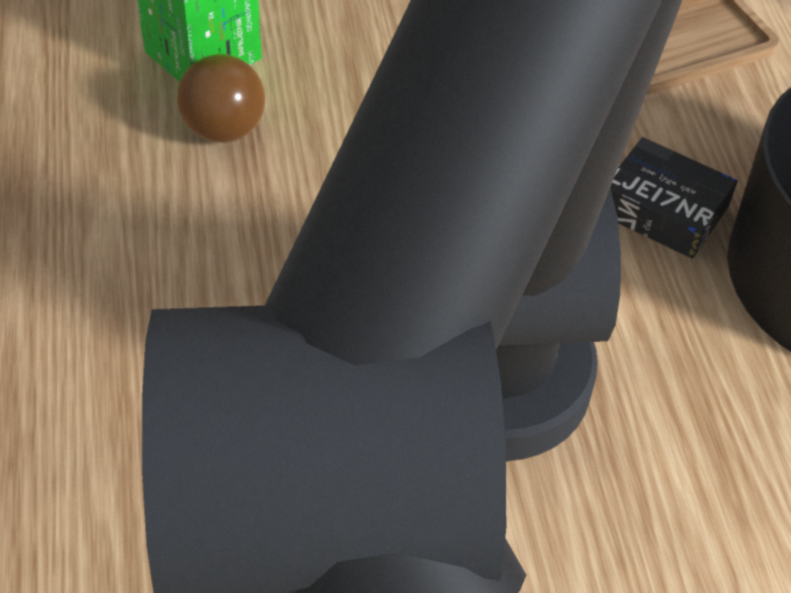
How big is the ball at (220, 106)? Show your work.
Real size ≈ 6.4 cm
Opposite edges: (220, 54), (220, 141)
Size in pixels = 141 − 54 = 87 px
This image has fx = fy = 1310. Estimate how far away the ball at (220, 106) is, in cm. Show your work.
Depth = focal length × real size ÷ size in pixels = 1310 × 6.4 ÷ 87 = 96.4 cm
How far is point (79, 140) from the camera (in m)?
1.01
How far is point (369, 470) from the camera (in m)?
0.39
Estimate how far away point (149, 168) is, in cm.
99.5
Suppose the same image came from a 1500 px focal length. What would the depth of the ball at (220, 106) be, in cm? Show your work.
Depth = focal length × real size ÷ size in pixels = 1500 × 6.4 ÷ 87 = 110.3 cm
